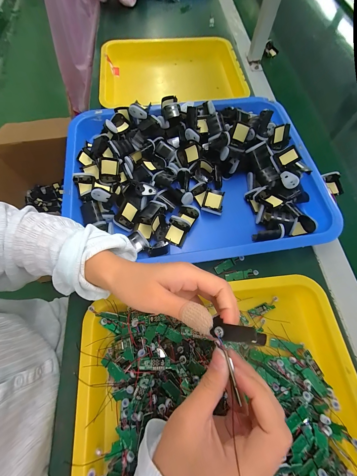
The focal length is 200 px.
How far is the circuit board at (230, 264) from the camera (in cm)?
32.3
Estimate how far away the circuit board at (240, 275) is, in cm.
31.5
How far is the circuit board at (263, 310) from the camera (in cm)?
28.9
